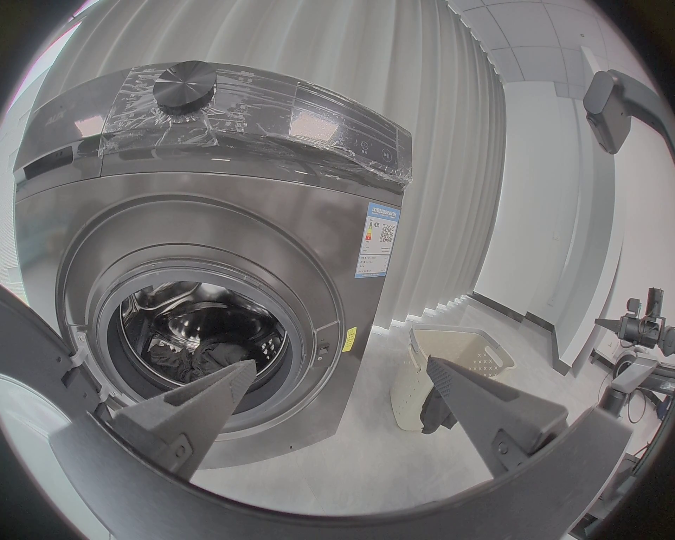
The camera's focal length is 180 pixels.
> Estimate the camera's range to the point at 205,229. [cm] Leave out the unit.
15.8
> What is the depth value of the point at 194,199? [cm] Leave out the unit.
13.9
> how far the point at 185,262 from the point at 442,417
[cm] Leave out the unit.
62.8
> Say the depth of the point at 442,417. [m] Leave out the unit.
0.356
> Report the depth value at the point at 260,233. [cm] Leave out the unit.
18.5
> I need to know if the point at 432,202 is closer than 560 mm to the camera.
Nope.
